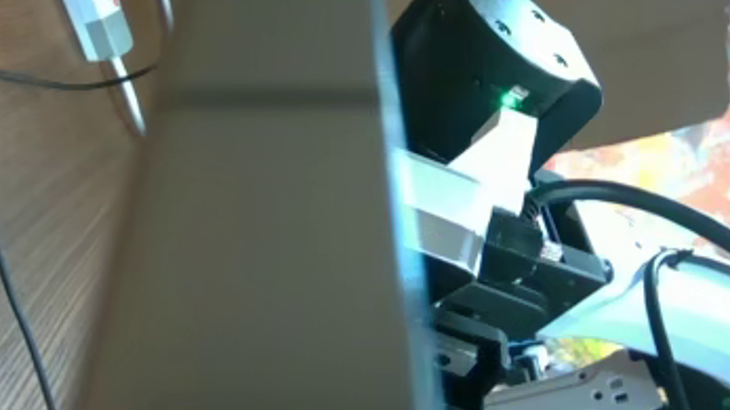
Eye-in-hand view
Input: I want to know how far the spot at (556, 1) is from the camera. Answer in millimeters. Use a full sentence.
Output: Looking through the camera, the spot at (556, 1) is about 899 mm away.
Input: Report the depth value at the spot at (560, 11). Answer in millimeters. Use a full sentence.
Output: From the look of it, the spot at (560, 11) is 906 mm from the camera.
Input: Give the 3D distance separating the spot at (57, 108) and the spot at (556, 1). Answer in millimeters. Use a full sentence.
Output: The distance separating the spot at (57, 108) and the spot at (556, 1) is roughly 675 mm.
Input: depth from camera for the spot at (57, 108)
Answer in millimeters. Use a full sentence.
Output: In camera coordinates, the spot at (57, 108) has a depth of 441 mm.
